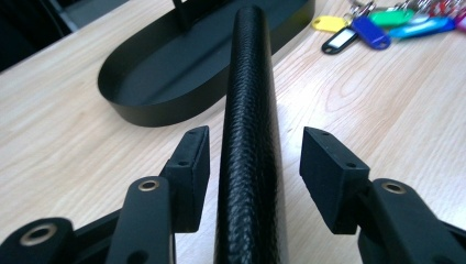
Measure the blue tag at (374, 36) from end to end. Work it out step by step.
Physical size: about 4.5 cm
Opposite edges: (356, 18), (386, 48)
Size in pixels = sqrt((386 - 356)^2 + (48 - 18)^2) = 42 px
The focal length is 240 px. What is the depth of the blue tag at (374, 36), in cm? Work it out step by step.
Depth = focal length * physical size / size in pixels = 240 * 4.5 / 42 = 25.7 cm
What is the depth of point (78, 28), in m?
1.383
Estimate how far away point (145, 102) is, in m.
0.262
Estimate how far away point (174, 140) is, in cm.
22.2
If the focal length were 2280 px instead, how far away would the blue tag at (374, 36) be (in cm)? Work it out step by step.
Depth = focal length * physical size / size in pixels = 2280 * 4.5 / 42 = 244.3 cm
